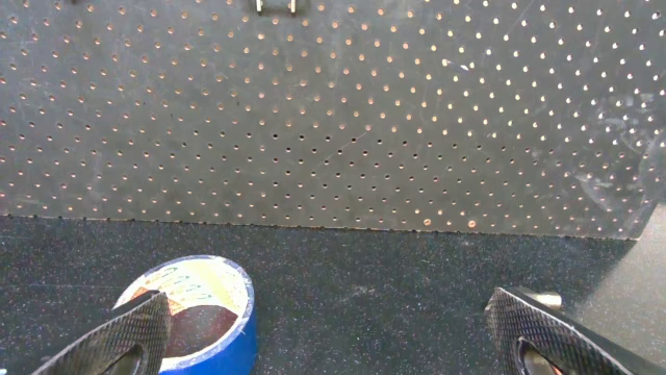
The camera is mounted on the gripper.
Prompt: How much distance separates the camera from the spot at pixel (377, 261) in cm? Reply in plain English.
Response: Roughly 33.9 cm.

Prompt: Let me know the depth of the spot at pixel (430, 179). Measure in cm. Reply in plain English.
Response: Maybe 35.7 cm.

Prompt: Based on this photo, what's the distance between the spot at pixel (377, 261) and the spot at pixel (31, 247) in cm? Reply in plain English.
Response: roughly 33.7 cm

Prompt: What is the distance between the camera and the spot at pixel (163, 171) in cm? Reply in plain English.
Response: Approximately 35.0 cm.

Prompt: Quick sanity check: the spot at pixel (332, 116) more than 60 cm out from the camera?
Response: No.

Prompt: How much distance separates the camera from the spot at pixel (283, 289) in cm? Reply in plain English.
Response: About 30.3 cm from the camera.

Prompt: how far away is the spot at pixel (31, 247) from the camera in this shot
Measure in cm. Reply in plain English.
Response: It's roughly 32.9 cm from the lens.

